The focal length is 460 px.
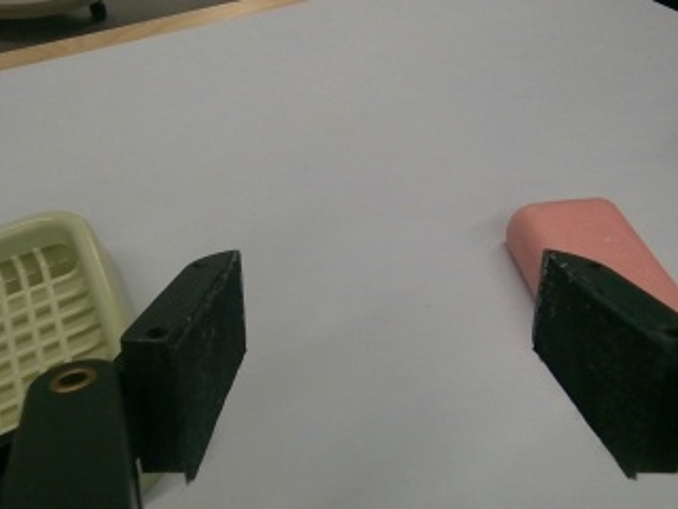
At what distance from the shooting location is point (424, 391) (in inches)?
7.46

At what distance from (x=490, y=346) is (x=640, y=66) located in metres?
0.302

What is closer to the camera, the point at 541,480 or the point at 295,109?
the point at 541,480

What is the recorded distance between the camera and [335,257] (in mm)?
232

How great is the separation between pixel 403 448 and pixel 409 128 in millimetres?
202

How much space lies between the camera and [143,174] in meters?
0.264

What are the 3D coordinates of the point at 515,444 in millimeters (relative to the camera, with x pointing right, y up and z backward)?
(69, -74, -177)

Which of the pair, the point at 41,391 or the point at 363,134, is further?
the point at 363,134

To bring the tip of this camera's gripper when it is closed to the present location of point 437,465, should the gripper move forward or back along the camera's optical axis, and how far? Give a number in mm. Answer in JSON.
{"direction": "forward", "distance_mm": 58}

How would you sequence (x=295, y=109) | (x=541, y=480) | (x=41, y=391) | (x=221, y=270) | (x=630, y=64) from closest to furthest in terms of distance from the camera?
(x=41, y=391)
(x=221, y=270)
(x=541, y=480)
(x=295, y=109)
(x=630, y=64)

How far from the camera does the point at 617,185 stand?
273mm

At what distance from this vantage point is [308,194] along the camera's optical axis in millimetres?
259

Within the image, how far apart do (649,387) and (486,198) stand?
204 mm

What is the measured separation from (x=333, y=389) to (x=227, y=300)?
0.112 meters

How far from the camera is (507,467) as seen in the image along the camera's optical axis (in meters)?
0.172

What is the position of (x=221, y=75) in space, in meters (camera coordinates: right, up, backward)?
(-0.085, 0.129, -0.332)

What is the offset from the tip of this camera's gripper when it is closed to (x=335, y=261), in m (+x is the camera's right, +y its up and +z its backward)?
(-0.012, 0.004, -0.117)

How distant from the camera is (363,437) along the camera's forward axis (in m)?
0.177

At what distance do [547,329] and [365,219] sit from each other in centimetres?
16.0

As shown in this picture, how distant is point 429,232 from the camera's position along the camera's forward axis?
24.5 cm

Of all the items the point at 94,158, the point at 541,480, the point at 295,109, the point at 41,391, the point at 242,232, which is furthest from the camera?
the point at 295,109

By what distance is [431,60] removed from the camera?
1.164 ft

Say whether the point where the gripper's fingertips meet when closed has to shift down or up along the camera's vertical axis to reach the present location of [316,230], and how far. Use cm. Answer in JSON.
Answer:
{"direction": "up", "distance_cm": 2.0}

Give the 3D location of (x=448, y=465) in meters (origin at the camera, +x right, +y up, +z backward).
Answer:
(0.041, -0.079, -0.172)

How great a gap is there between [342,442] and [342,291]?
69 mm

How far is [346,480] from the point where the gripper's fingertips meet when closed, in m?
0.093

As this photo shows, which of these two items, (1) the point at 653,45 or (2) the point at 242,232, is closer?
(2) the point at 242,232
